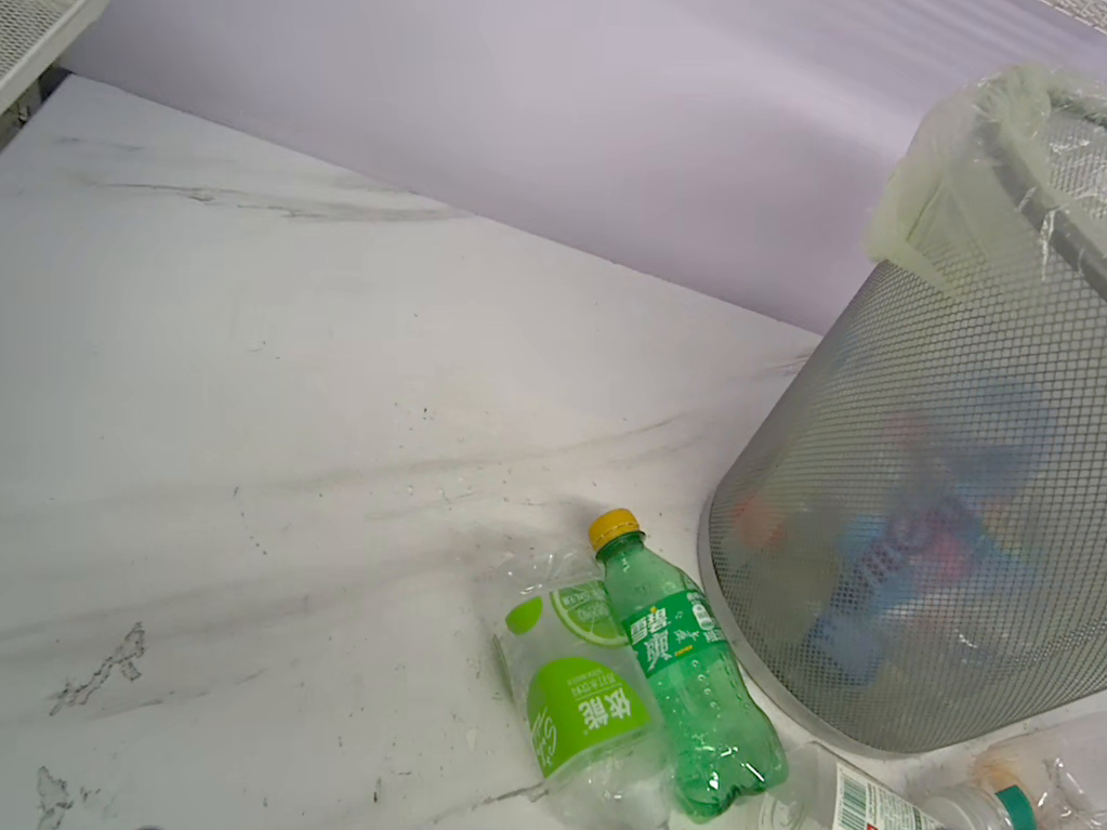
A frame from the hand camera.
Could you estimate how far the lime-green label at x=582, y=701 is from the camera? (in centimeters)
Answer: 34.2
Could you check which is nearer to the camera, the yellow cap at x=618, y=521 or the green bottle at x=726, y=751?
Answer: green bottle
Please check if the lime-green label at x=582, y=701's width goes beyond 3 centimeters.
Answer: Yes.
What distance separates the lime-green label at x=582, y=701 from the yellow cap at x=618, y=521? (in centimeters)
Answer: 11.8
